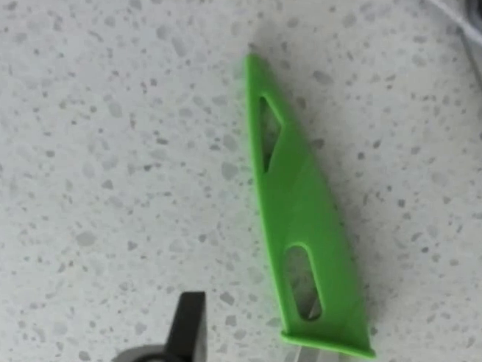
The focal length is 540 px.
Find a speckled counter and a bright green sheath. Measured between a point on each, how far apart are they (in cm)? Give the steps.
Speckled counter: pixel (104, 174), depth ≈ 16.7 cm
Bright green sheath: pixel (301, 203), depth ≈ 16.8 cm
Difference across the image ≈ 6.1 cm
Depth difference = 16.8 − 16.7 = 0.1 cm
Total distance = √(difference across the image² + depth difference²) = √(6.1² + 0.1²) = 6.1 cm
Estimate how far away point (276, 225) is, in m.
0.168
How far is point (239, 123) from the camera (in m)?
0.165
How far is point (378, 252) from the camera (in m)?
0.181
